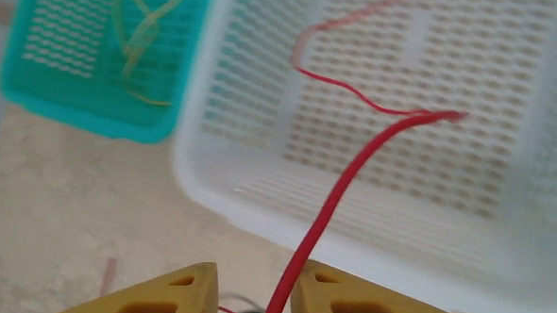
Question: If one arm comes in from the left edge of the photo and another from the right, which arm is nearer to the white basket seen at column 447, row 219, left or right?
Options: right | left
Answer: right

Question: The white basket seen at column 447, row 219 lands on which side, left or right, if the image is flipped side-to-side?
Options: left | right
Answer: left

